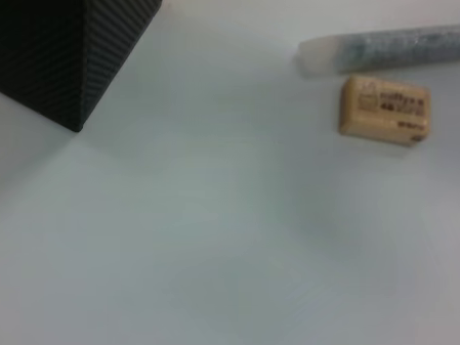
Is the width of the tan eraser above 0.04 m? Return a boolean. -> false
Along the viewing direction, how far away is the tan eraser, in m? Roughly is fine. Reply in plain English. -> I'd estimate 0.26 m.
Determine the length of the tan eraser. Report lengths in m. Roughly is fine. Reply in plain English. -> I'd say 0.04 m.
